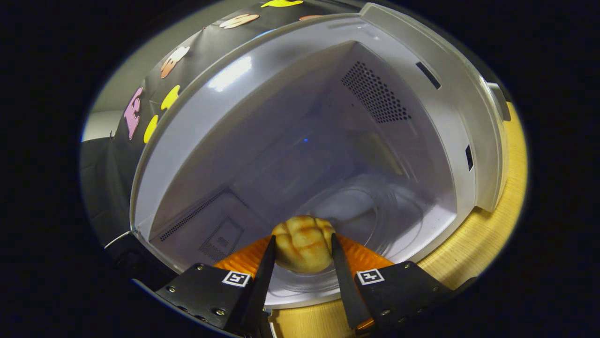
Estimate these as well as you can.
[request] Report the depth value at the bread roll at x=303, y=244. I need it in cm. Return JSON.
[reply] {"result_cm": 12.0}
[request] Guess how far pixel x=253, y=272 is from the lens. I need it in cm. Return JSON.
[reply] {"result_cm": 7.5}
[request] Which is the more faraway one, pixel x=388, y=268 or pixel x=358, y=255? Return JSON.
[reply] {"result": "pixel x=358, y=255"}
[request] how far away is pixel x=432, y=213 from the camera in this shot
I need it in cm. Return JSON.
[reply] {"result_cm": 9.4}
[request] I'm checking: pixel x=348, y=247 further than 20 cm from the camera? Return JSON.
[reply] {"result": false}
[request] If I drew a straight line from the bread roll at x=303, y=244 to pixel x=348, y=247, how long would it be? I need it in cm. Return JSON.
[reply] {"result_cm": 3.8}
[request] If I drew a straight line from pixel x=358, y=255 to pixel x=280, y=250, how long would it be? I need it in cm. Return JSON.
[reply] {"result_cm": 6.7}
